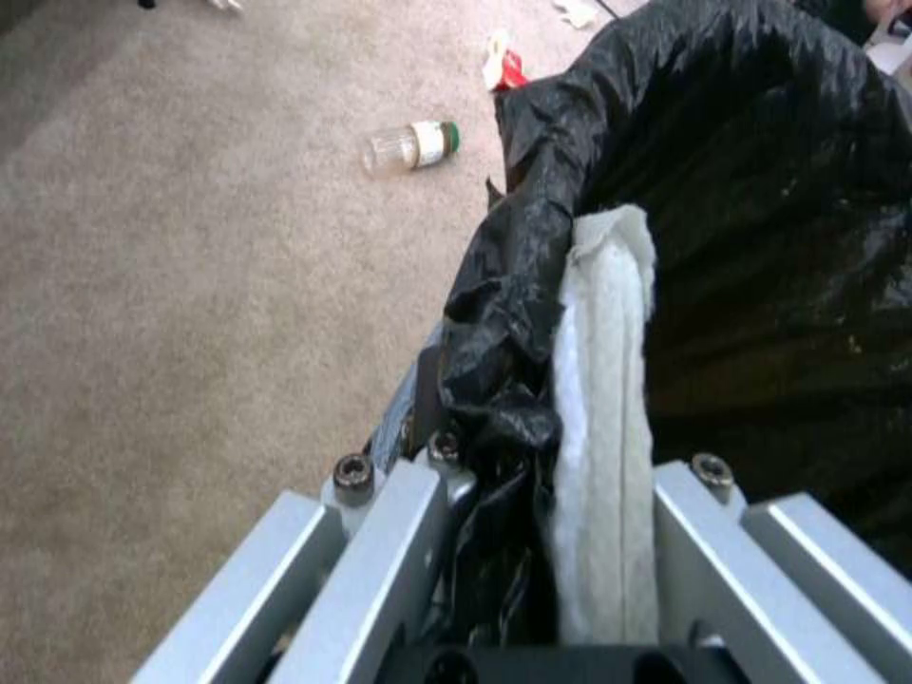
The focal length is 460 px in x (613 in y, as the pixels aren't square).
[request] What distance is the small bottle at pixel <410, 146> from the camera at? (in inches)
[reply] about 28.9 inches
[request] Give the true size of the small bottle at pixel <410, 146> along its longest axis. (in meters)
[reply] about 0.165 meters
